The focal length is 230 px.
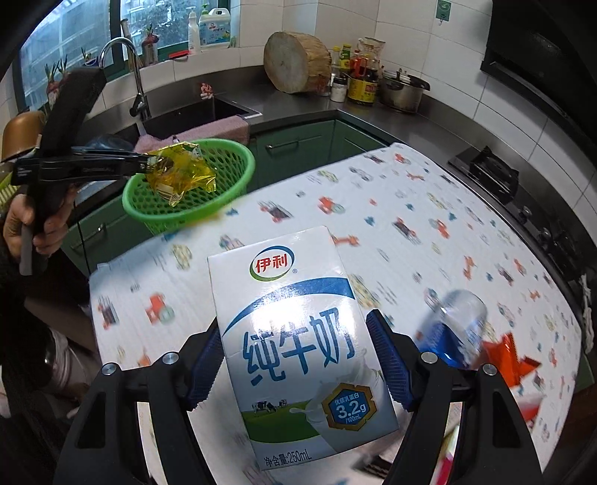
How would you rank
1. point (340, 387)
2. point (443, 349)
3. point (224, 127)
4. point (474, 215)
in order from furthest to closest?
point (224, 127), point (474, 215), point (443, 349), point (340, 387)

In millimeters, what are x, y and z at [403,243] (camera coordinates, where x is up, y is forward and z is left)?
(15, 319, -159)

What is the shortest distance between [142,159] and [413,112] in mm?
1114

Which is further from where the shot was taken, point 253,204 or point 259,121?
point 259,121

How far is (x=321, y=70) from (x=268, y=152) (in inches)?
15.55

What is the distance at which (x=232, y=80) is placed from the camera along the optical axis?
2.710 ft

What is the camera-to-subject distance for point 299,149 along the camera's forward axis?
0.772 m

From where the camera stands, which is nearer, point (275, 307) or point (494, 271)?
point (275, 307)

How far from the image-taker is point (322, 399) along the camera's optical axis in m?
0.078

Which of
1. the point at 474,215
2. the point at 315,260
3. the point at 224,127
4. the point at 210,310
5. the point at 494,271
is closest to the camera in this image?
the point at 315,260

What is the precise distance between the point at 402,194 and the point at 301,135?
487 millimetres

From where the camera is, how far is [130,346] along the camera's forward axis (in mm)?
199

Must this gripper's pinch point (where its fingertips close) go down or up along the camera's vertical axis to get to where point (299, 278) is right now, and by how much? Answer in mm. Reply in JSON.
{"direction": "up", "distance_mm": 25}

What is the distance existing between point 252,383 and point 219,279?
49mm

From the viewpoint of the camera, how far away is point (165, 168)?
0.204 meters

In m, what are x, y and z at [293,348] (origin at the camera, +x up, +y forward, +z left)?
(-0.039, 0.089, 0.002)

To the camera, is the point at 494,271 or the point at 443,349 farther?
the point at 494,271

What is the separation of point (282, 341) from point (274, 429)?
39 millimetres

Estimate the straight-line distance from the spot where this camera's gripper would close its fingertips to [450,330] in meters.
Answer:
0.168

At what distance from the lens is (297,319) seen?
3.71 inches

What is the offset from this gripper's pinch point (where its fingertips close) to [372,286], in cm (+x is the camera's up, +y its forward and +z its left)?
(-0.4, 14.4, -9.2)

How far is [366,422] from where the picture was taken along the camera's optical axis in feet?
0.237

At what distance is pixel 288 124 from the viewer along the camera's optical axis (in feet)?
2.190

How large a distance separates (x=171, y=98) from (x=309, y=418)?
3.656ft

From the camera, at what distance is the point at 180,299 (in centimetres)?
24.4

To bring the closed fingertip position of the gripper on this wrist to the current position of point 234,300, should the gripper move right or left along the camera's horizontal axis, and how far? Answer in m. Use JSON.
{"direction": "left", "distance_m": 0.029}

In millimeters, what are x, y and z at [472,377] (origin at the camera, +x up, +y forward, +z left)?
(-49, 62, -70)
